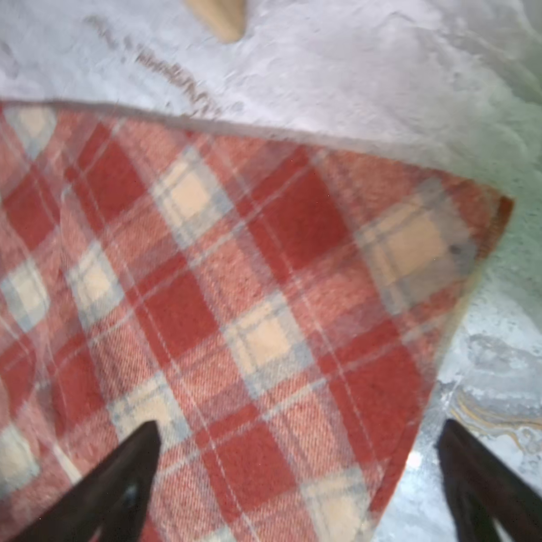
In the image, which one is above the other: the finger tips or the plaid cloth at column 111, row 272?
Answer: The plaid cloth at column 111, row 272
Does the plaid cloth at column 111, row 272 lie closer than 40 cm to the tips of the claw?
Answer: Yep
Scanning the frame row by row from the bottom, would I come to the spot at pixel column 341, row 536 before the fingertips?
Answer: Yep
